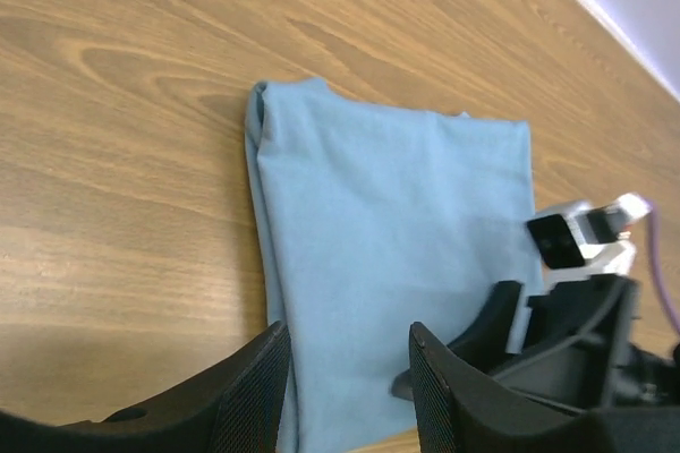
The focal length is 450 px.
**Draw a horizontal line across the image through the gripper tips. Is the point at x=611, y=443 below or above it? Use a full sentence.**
In the image, the point at x=611, y=443 is below the gripper tips.

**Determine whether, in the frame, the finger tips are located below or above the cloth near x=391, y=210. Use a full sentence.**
In the frame, the finger tips are below the cloth near x=391, y=210.

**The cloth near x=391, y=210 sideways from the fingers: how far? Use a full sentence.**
The horizontal offset in the image from the tool tip to the cloth near x=391, y=210 is 1.0 inches right.

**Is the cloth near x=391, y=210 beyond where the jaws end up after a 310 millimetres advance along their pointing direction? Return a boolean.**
false

